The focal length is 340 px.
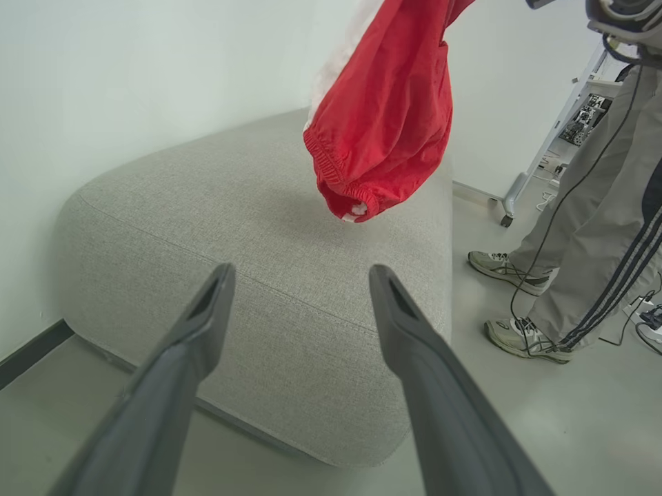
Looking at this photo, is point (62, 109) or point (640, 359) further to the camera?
point (640, 359)

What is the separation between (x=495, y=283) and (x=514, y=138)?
877 mm

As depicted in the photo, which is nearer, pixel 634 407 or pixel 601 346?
pixel 634 407

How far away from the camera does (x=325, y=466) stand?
525 mm

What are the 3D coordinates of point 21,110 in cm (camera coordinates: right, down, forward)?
(-36.7, -16.5, 35.5)

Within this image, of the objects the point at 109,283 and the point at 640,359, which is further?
the point at 640,359

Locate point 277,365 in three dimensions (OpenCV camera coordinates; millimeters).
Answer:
(-62, 137, 378)

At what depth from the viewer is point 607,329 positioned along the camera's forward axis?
46.05 inches

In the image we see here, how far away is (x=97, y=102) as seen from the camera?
45.0cm

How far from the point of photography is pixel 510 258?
123.0 centimetres

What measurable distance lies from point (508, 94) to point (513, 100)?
0.040 m

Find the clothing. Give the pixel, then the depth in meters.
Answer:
(391, 117), 0.314 meters

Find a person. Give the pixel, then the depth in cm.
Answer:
[612,221], 73.4 cm

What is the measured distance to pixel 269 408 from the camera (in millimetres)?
411

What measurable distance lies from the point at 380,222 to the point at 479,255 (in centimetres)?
88.1

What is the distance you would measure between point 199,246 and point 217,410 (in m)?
0.260

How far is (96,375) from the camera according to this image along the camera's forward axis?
0.512 metres

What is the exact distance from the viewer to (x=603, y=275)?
0.751m

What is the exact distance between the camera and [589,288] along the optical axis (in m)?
0.778
